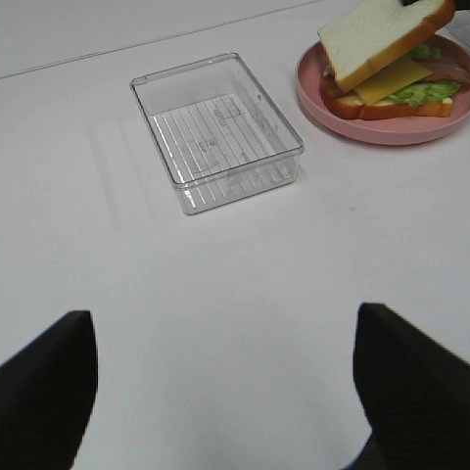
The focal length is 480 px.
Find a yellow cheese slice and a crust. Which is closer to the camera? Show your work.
Yellow cheese slice: at (402, 72), depth ≈ 55.1 cm
Crust: at (442, 17), depth ≈ 47.0 cm
Depths: 47.0 < 55.1
Answer: crust
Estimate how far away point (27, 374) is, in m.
0.086
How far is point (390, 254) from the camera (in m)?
0.432
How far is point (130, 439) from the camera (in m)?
0.343
